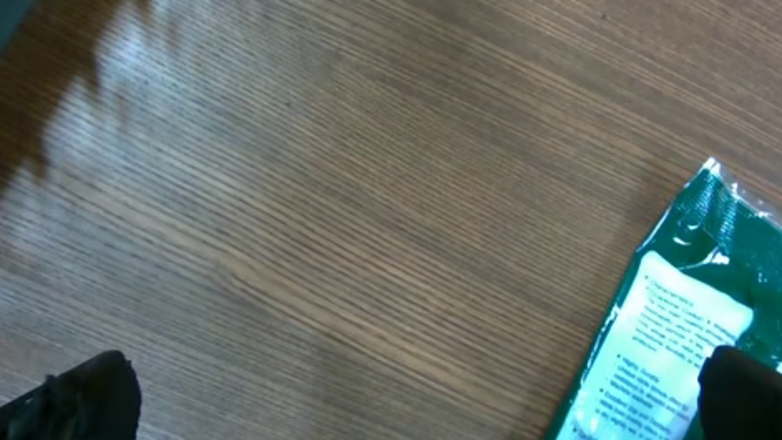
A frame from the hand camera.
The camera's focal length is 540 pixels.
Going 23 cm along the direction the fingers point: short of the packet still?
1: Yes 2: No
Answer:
2
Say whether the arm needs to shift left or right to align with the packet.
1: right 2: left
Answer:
1
